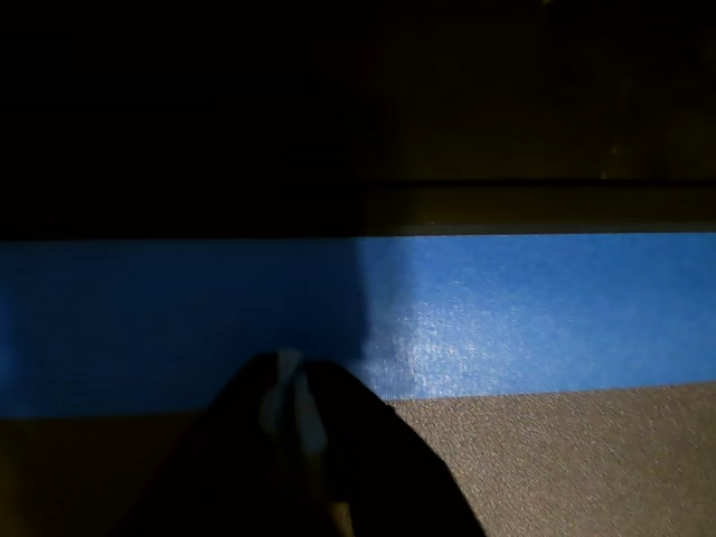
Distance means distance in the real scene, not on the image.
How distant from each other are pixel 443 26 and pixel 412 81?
0.047 feet

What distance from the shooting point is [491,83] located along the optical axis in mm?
98

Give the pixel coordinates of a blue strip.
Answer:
[503, 307]

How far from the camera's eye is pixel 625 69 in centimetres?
9.9

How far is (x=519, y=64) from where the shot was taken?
0.098 meters

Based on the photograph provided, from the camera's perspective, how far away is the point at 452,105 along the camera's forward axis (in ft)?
0.325

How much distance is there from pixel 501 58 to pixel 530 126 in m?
0.018

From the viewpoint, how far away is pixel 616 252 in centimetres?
10.7

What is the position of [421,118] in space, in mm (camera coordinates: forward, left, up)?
(99, -24, 45)

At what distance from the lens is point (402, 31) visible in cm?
9.5

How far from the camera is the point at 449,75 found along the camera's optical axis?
9.8cm

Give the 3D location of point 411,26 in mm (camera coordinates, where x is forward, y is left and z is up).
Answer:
(95, -21, 65)

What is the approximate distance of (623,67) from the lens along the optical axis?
3.91 inches

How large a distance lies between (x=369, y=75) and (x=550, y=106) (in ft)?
0.156

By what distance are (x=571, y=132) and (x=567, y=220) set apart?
2.3 cm
